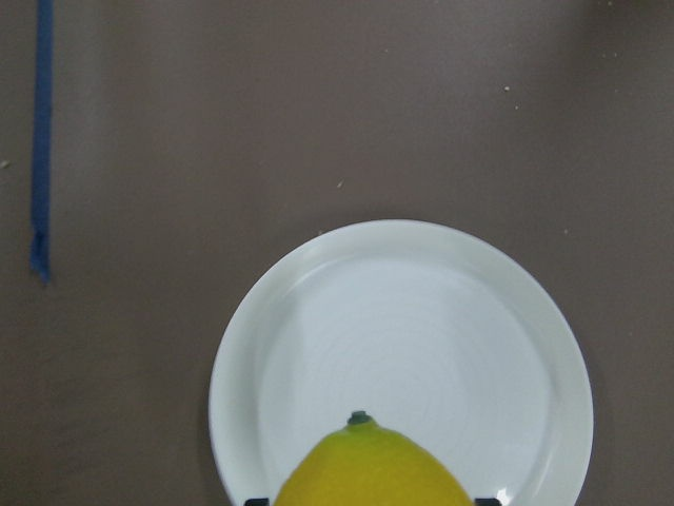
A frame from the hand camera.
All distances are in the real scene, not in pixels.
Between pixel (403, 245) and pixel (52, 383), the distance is 207 mm.
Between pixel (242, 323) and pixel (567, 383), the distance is 179 mm.
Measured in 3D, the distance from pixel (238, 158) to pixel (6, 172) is 134 mm.
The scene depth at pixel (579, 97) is 301 mm.
